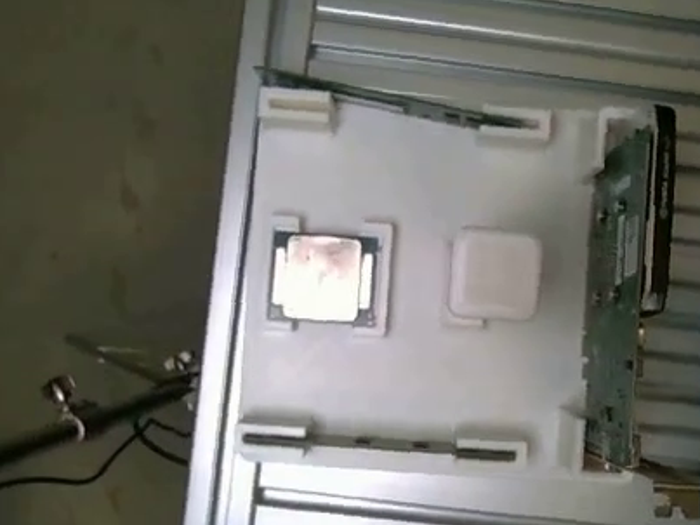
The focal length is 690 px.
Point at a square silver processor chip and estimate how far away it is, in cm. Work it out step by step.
Location: (323, 275)
Edge pixels: (273, 275), (372, 281)
Span in pixels = √((372 - 273)² + (281 - 275)²) = 99 px
Real span ≈ 5.0 cm
Depth = focal length × real span / span in pixels = 690 × 5.0 / 99 = 34.8 cm
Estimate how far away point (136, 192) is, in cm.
123.2
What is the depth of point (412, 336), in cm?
35.6
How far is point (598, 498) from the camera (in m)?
0.368
